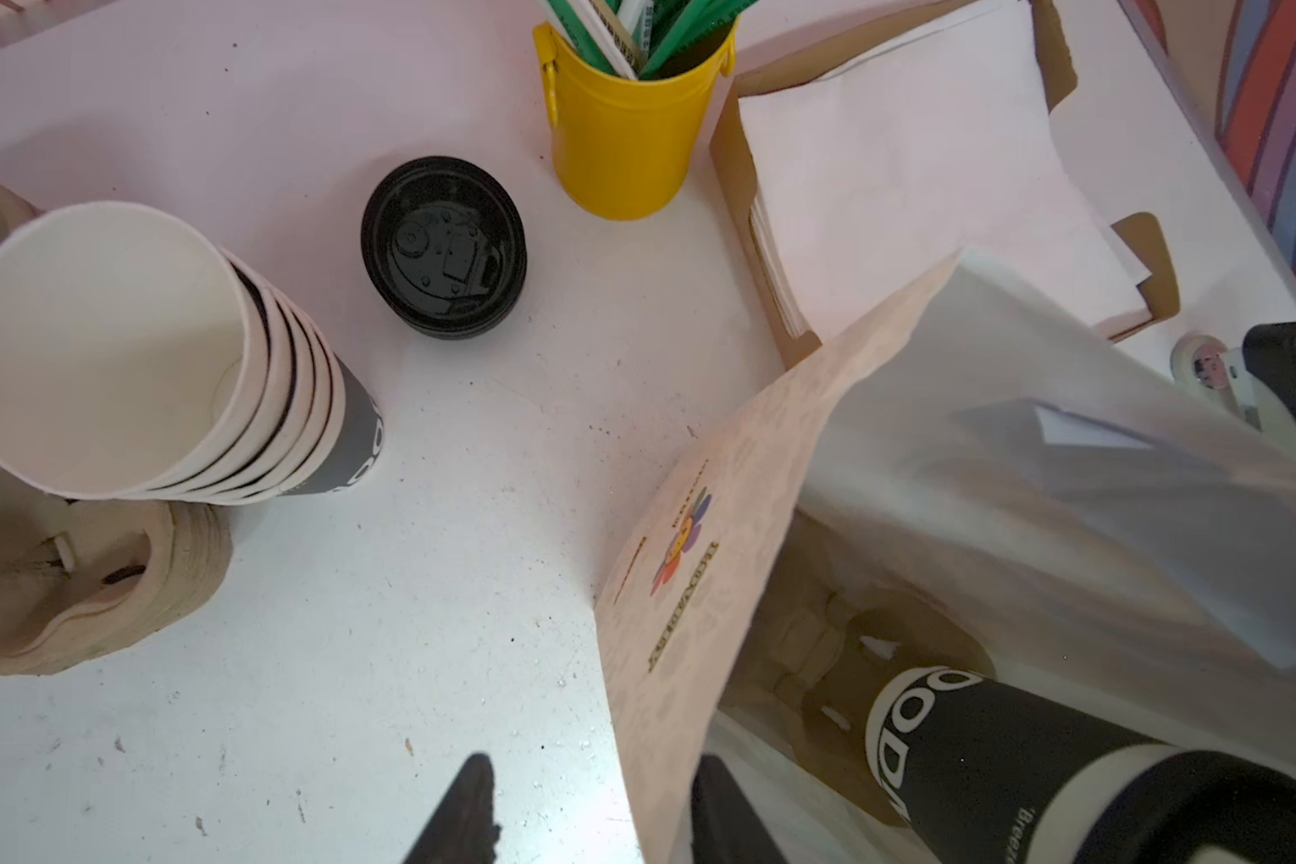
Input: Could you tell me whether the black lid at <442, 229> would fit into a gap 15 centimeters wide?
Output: yep
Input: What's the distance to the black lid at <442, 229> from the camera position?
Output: 34 centimeters
